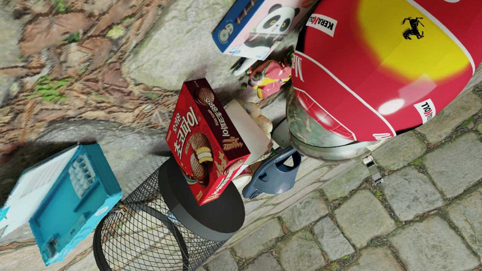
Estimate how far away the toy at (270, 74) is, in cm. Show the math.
Edges: (241, 88), (291, 67)
Actual size ~ 8.6 cm
Size in pixels = sqrt((291 - 241)**2 + (88 - 67)**2) = 54 px
Focal length ~ 350 px
Distance from the camera = focal length * actual size / size in pixels = 350 * 8.6 / 54 = 55.7 cm
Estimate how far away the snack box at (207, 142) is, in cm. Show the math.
Edges: (182, 85), (231, 180)
Actual size ~ 16.3 cm
Size in pixels = sqrt((231 - 182)**2 + (180 - 85)**2) = 107 px
Distance from the camera = focal length * actual size / size in pixels = 350 * 16.3 / 107 = 53.3 cm
